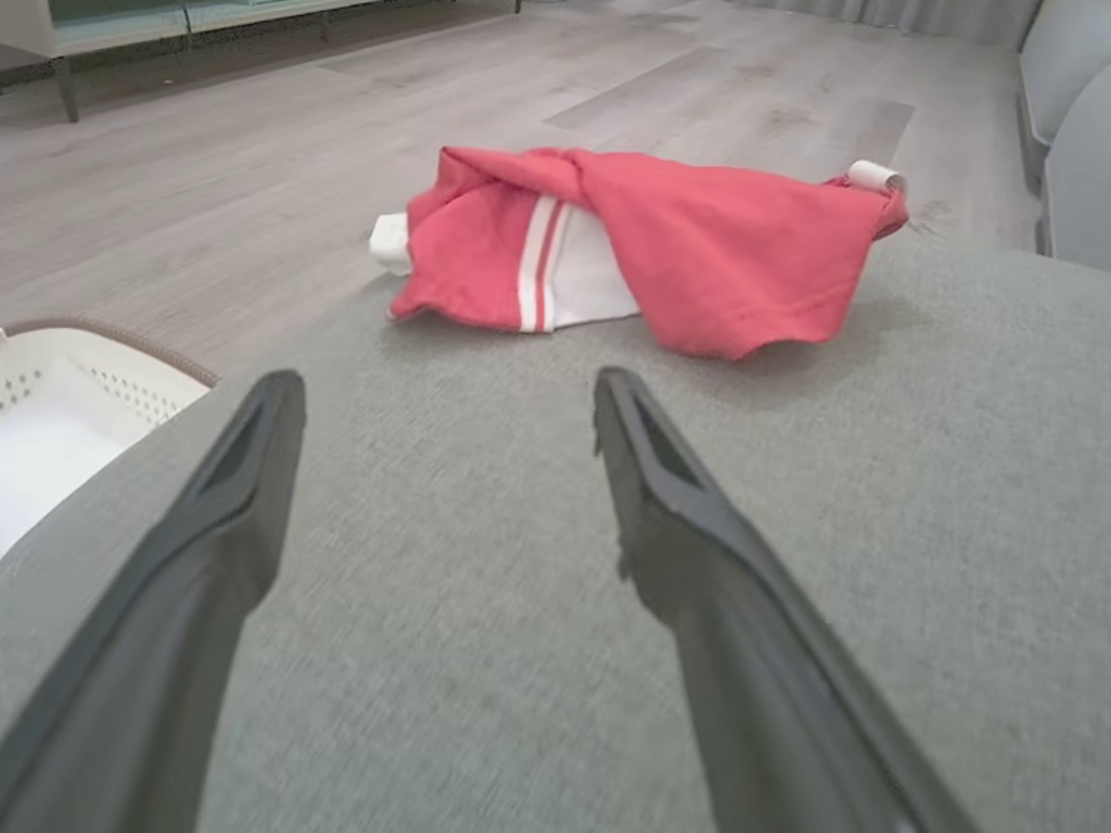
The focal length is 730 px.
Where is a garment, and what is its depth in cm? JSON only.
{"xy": [568, 236], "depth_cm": 33.2}
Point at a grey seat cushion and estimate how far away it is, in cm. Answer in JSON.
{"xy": [1058, 477], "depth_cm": 23.3}
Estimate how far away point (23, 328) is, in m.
0.750
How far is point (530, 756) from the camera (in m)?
0.170
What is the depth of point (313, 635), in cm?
19.7
